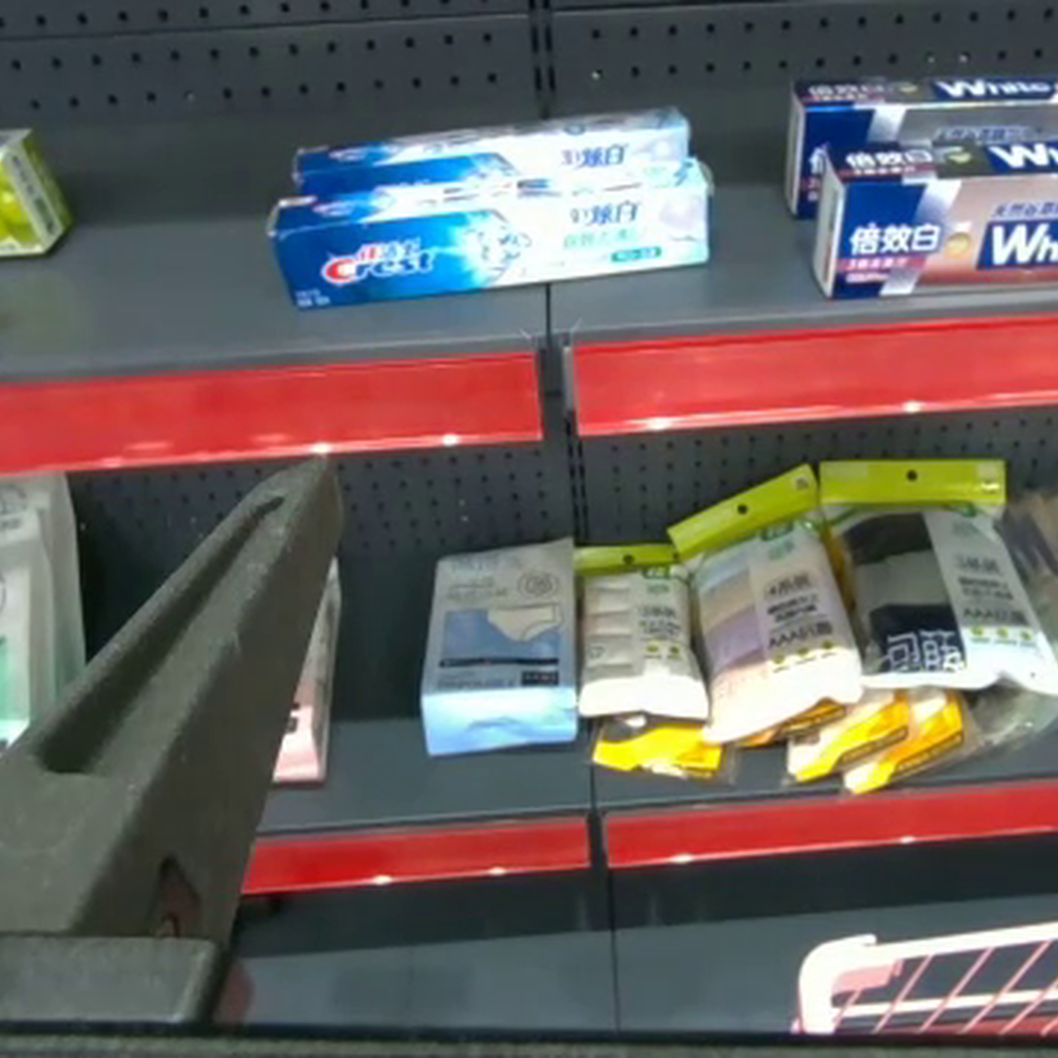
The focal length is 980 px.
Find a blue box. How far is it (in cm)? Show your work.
Position in the image: (412, 239)
Edge pixels: (277, 256), (706, 206)
Size in the image = sqrt((706 - 277)^2 + (256 - 206)^2) = 432 px
Physical size: about 19.4 cm
Depth = focal length * physical size / size in the image = 980 * 19.4 / 432 = 44.0 cm
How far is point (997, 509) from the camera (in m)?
0.85
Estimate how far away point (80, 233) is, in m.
0.52
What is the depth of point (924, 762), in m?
0.73
